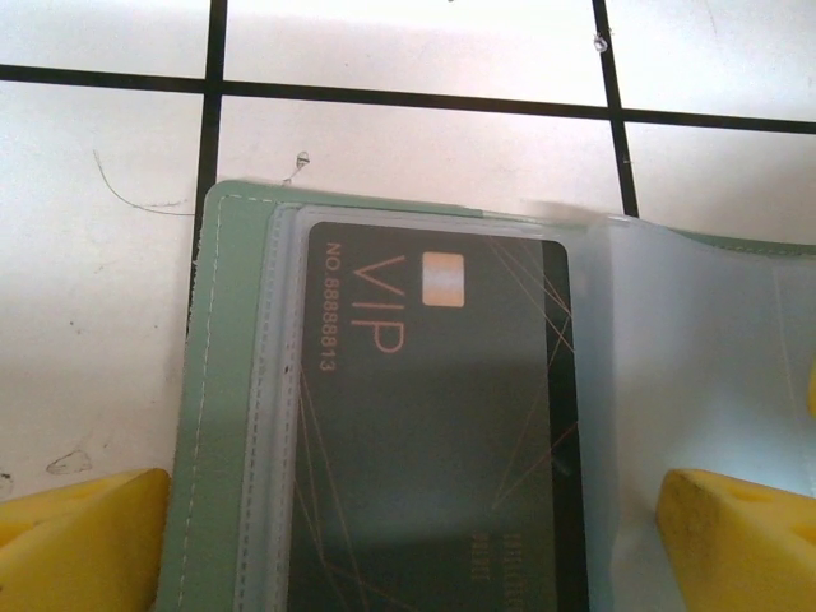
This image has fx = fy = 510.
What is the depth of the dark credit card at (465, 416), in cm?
9.9
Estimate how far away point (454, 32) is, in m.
0.128
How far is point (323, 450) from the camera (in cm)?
8.9
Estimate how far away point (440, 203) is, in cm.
11.6
